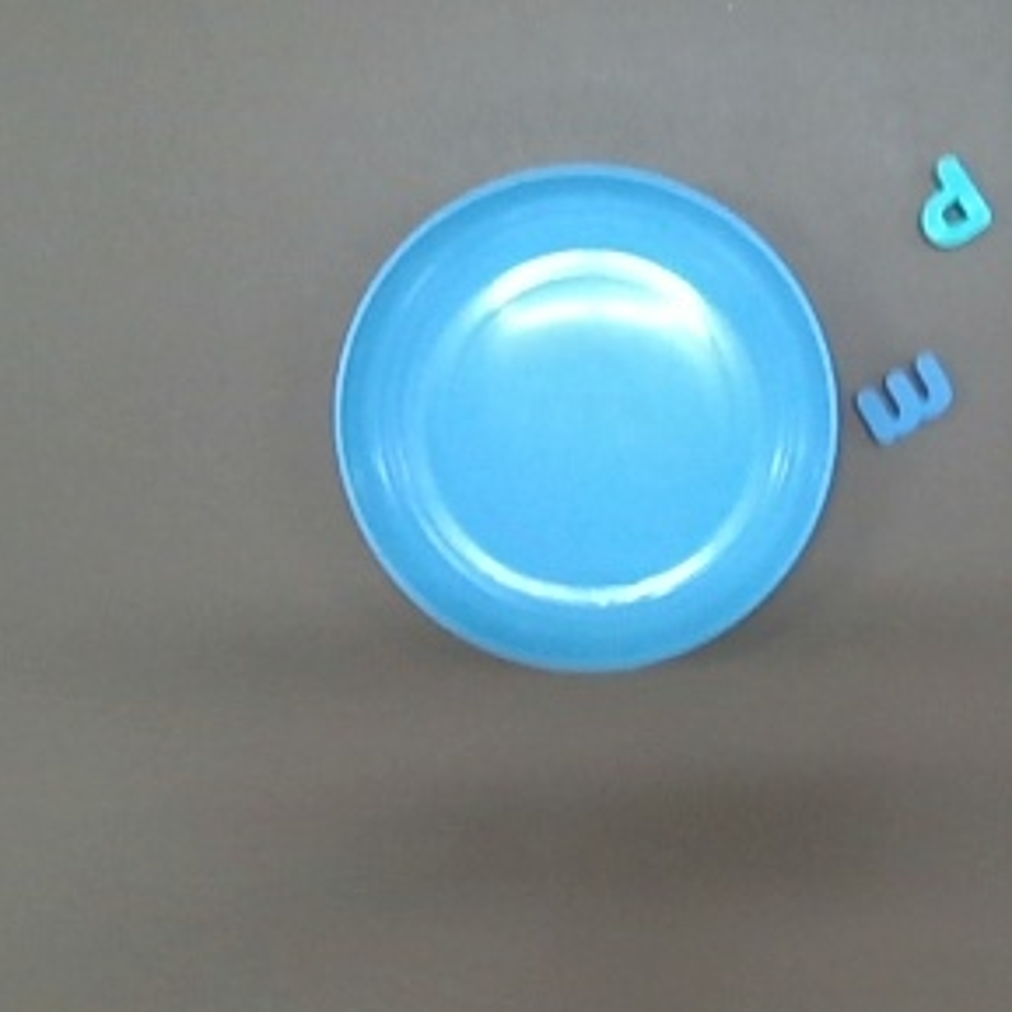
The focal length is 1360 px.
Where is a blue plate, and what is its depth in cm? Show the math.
Position in the image: (586, 411)
Edges: (586, 166), (586, 670)
Apparent size = 670 - 166 = 504 px
Physical size ≈ 19.8 cm
Distance = focal length × physical size / apparent size = 1360 × 19.8 / 504 = 53.4 cm
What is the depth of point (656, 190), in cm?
52.0
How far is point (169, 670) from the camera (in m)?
0.575
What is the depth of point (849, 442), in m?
0.560
